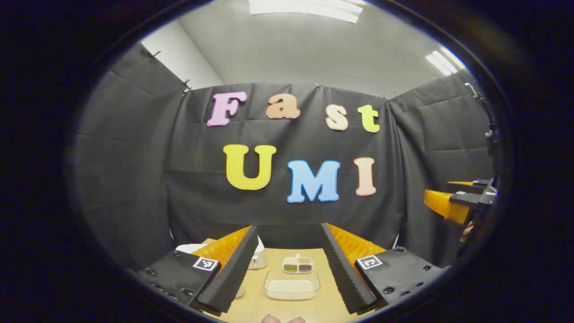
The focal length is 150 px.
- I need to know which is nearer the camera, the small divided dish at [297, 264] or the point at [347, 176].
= small divided dish at [297, 264]
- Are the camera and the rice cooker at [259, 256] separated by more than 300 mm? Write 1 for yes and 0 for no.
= 1
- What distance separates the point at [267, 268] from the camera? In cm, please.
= 57.4
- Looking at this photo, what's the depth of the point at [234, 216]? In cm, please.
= 88.1
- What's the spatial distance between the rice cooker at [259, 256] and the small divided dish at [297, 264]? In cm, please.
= 23.3
